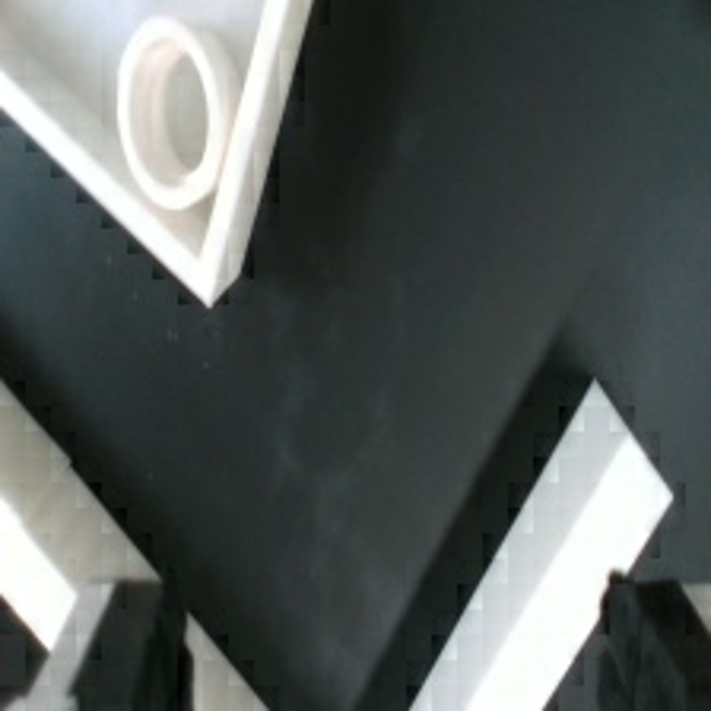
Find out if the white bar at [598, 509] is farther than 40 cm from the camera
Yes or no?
no
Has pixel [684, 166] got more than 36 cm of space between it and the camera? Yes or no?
no
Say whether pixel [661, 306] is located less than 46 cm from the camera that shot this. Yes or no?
yes
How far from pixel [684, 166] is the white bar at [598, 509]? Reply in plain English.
About 8 cm.
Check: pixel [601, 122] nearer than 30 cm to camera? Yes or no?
yes
